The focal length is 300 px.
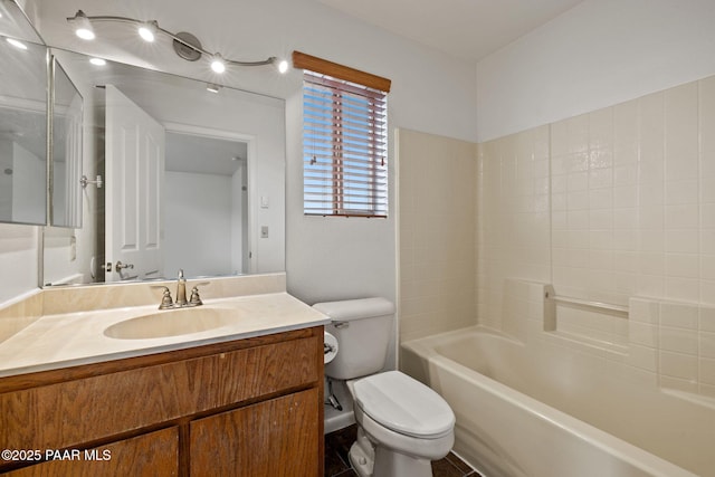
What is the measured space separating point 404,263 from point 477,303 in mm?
783

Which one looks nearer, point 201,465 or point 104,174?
point 201,465

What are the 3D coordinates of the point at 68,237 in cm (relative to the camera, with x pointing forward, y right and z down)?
(119, -113, 0)

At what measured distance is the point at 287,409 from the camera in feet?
3.40

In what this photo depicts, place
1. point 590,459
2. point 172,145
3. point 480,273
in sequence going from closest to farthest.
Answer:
point 590,459
point 172,145
point 480,273

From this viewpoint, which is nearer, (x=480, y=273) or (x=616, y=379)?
(x=616, y=379)

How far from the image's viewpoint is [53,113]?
109 centimetres

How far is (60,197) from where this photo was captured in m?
1.12

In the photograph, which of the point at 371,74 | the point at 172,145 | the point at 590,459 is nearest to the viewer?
the point at 590,459

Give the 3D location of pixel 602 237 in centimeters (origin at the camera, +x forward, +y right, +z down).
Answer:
(171, 138, -1)

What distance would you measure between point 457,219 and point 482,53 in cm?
124

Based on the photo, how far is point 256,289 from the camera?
151 cm

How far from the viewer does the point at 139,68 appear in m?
1.30

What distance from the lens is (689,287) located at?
142cm

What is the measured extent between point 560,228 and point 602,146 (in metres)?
0.50

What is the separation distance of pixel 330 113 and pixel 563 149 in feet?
4.73

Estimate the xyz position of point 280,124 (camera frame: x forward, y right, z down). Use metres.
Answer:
(1.60, -0.40, -0.60)

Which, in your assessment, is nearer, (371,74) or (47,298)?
(47,298)

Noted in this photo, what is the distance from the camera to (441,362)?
5.58 ft

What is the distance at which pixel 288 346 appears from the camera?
41.1 inches

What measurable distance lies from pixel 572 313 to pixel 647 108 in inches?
45.8

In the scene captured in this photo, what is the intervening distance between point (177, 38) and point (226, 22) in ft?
0.91

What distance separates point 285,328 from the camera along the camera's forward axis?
3.39ft
